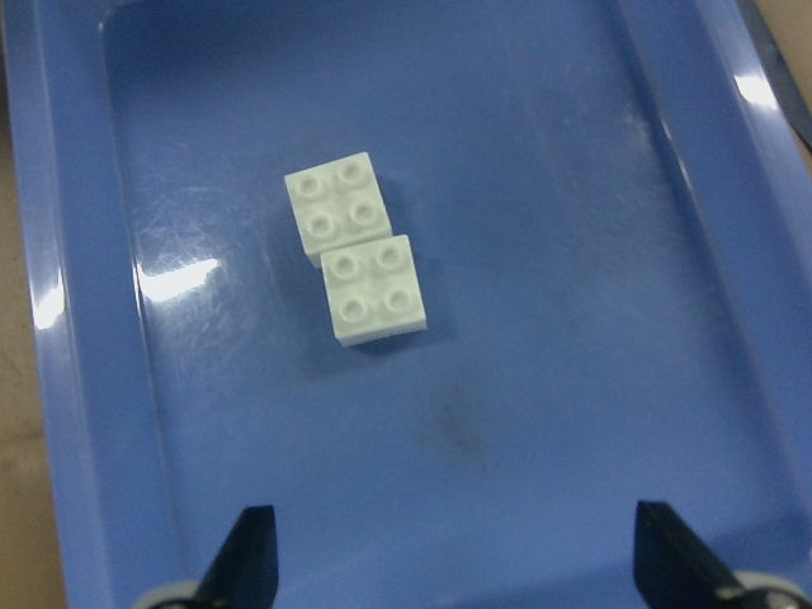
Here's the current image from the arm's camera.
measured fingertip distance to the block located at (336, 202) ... 4.5 inches
